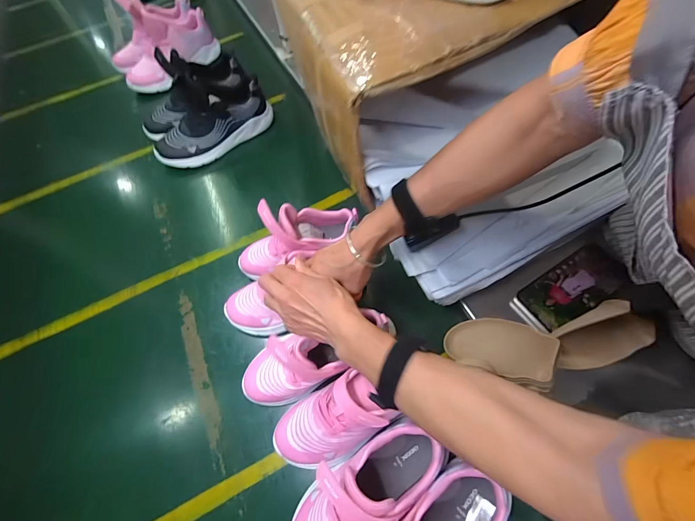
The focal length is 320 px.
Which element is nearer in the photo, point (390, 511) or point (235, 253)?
point (390, 511)

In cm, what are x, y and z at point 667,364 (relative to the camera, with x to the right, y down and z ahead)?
(39.6, 12.8, 39.6)

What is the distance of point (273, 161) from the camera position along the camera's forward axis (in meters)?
0.716

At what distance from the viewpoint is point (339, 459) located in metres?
0.395

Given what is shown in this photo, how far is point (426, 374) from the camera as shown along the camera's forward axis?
0.263 metres

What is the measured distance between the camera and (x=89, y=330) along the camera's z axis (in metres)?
0.647

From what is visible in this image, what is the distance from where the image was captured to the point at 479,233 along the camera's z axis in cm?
43.7

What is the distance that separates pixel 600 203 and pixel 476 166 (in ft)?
0.945

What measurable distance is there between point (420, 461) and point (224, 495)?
0.248 metres

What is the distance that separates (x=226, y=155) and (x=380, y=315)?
1.685ft

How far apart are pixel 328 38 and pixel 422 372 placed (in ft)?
1.091

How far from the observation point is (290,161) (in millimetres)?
720

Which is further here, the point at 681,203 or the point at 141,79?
the point at 141,79

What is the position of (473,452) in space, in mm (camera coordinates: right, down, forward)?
(87, 133, 221)

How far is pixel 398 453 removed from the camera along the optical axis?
38.5 centimetres

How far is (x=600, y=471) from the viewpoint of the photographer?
180 mm

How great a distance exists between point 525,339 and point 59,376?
0.798 m

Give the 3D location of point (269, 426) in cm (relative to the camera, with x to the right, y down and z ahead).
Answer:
(-10.5, 22.5, 43.4)

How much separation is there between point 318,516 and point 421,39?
0.508m

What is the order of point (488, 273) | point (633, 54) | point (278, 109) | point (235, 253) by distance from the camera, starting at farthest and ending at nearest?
point (278, 109) > point (235, 253) > point (488, 273) > point (633, 54)

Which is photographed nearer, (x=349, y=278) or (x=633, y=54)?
(x=633, y=54)

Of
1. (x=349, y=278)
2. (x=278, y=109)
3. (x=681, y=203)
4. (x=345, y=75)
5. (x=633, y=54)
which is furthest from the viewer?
(x=278, y=109)

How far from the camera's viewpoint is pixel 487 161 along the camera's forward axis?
0.287 metres
